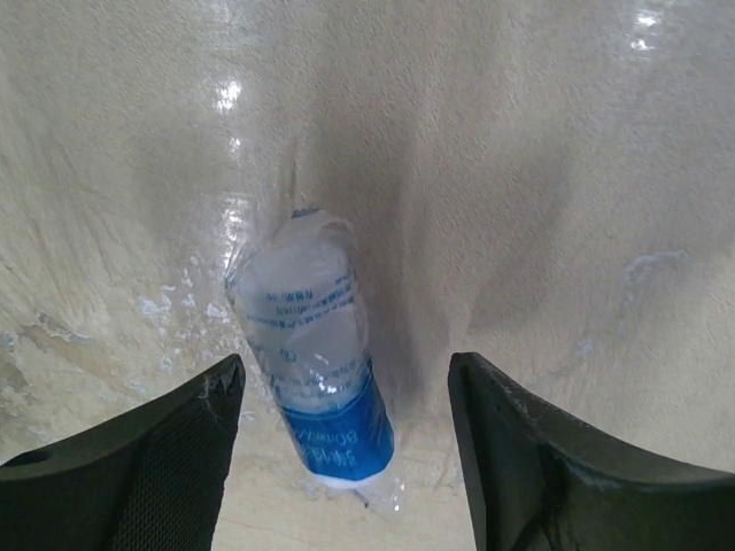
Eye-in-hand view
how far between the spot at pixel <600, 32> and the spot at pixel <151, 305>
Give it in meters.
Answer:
My estimate is 0.156 m.
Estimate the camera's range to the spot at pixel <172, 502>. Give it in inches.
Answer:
Around 3.9 in.
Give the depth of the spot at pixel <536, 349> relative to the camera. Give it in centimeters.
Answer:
Around 16.4 cm.
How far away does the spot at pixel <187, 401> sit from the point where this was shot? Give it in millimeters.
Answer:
Around 106 mm.
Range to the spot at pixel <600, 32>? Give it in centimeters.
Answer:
I'd say 11.6 cm.
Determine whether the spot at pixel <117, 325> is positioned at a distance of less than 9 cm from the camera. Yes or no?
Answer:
no
